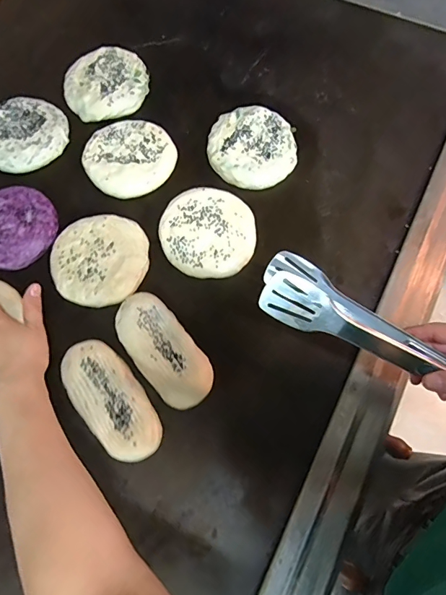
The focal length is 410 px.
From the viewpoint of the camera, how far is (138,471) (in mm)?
447

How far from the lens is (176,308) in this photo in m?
0.500

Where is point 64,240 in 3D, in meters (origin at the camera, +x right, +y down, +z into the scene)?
(-0.201, -0.073, 0.518)

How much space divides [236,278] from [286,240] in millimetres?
86

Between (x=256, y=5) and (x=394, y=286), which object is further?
(x=256, y=5)

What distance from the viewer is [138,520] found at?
0.430 m

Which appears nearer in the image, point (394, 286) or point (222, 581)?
point (222, 581)

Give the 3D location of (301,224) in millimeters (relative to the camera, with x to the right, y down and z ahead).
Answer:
(104, -96, 540)

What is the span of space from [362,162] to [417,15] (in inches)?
12.48

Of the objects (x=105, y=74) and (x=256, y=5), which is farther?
(x=256, y=5)

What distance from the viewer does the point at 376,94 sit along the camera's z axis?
0.593 metres

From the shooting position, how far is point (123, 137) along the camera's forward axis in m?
0.564

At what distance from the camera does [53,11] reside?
68.6 cm

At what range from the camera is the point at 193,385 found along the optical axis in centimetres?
45.1

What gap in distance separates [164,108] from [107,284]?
0.295 metres

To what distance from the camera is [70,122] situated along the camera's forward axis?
60.1cm

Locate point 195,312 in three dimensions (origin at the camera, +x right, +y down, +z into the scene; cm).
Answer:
(-3.3, 1.8, 49.9)

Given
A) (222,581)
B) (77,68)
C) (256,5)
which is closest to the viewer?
(222,581)

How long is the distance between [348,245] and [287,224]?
8.2cm

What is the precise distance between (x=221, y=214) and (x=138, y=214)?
115mm

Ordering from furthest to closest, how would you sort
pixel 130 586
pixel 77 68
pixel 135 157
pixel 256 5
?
1. pixel 256 5
2. pixel 77 68
3. pixel 135 157
4. pixel 130 586

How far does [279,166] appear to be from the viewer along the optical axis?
1.793 ft
